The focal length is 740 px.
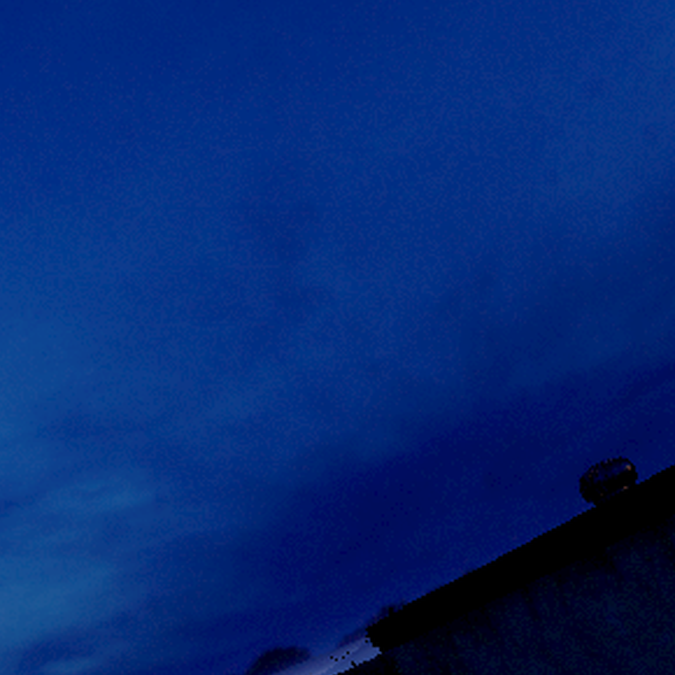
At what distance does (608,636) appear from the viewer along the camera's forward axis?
14.7 feet

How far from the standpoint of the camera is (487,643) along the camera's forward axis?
5.32 m

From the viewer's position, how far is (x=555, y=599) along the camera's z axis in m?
4.82

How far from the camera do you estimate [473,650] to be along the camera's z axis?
5436 millimetres

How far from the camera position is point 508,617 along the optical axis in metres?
5.15
